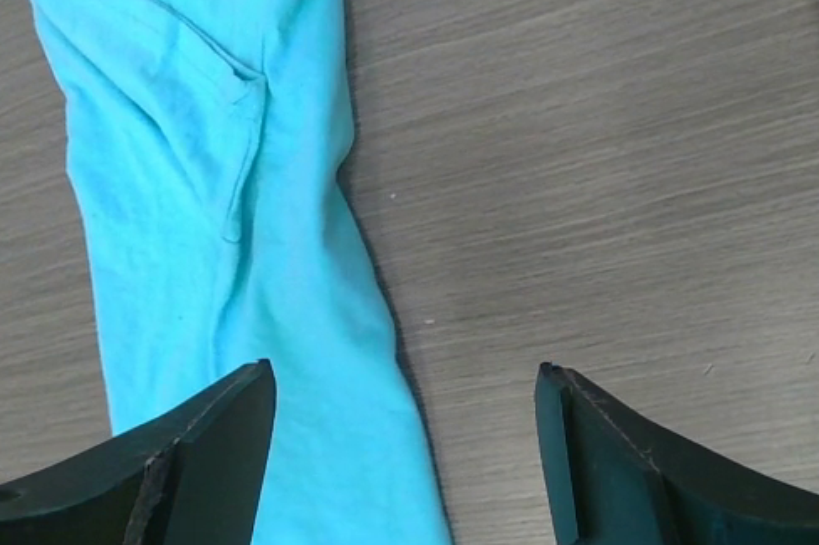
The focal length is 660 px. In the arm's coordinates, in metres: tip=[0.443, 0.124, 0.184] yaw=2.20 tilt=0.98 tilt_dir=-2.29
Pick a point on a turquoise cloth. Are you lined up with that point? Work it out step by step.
Turquoise cloth: at (192, 25)
Spot straight below the gripper: (520, 364)
Offset right in the image ≈ -0.157 m
Offset up in the image ≈ 0.168 m
Image right, in the arm's axes = (cos(yaw), sin(yaw)) = (cos(2.20), sin(2.20)) = (-0.589, 0.808)
Image up, in the arm's axes = (-sin(yaw), cos(yaw)) = (-0.808, -0.589)
Move = offset right · image right + offset up · image up = -0.157 · (-0.589, 0.808) + 0.168 · (-0.808, -0.589) = (-0.043, -0.226) m
New position = tip + move = (0.443, 0.124) + (-0.043, -0.226) = (0.400, -0.102) m
Distance to move = √((-0.043)² + (-0.226)²) = 0.230 m
Lined up (within 0.02 m)? 0.230 ≥ 0.02, so no
